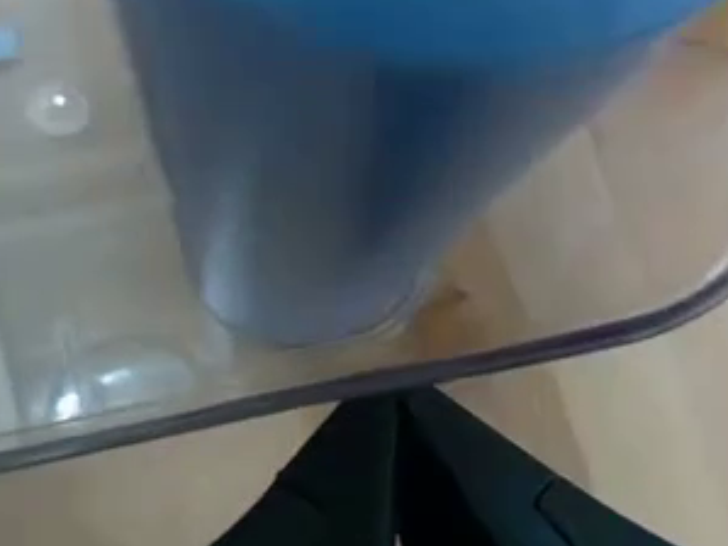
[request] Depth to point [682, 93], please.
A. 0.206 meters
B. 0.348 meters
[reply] A
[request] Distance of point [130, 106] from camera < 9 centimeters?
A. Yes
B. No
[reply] B
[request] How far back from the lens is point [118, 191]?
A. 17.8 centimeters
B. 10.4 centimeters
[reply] A
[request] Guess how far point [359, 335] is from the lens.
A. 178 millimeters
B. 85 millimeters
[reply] A
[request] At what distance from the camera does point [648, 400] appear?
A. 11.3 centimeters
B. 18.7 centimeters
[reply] B
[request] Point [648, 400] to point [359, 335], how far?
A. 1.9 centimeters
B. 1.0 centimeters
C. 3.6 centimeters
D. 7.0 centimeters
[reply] D
